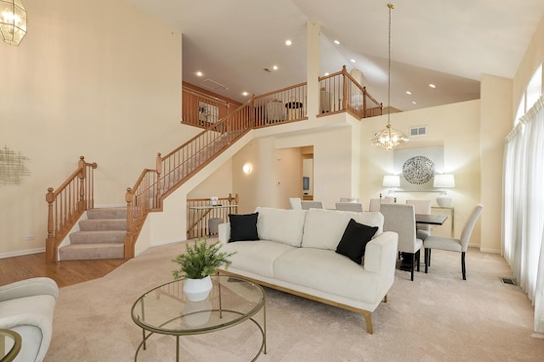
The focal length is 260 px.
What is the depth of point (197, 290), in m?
1.91
